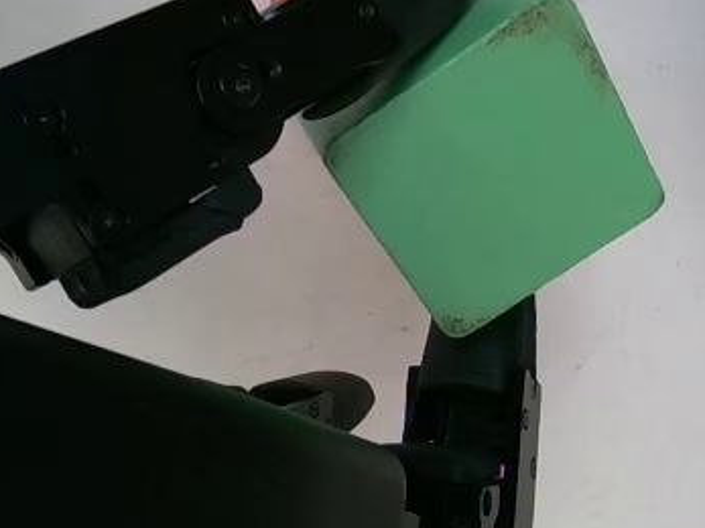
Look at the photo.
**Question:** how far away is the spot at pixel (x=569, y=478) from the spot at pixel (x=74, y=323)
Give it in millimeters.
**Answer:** Approx. 233 millimeters

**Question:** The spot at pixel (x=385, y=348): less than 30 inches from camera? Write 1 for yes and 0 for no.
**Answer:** 1

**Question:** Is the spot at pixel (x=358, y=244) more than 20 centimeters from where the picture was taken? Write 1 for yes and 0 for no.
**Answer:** 1

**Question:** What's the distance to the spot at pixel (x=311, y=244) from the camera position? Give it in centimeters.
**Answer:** Approx. 29.3 centimeters

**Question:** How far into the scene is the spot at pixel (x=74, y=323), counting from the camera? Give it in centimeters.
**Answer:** Approx. 28.5 centimeters

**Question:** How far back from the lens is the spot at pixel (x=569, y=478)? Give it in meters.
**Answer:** Approx. 0.373 meters

